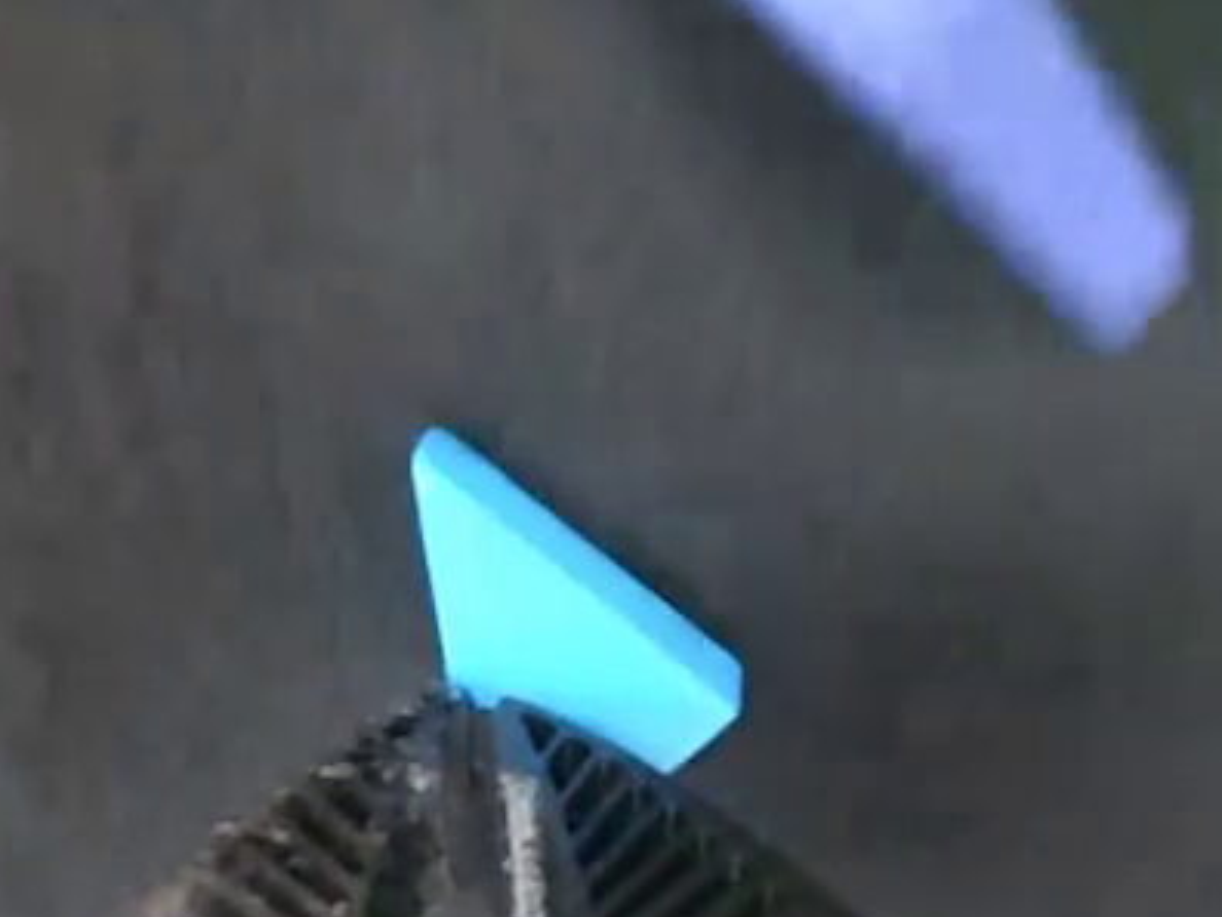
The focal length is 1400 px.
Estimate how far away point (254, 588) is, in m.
0.124
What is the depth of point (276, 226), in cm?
10.8
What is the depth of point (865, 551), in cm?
11.9
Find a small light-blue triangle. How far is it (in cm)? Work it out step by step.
Location: (560, 612)
Opposite edges: (416, 531), (697, 753)
Size in pixels = sqrt((697 - 416)**2 + (753 - 531)**2) = 358 px
Actual size ~ 3.2 cm
Depth = focal length * actual size / size in pixels = 1400 * 3.2 / 358 = 12.5 cm
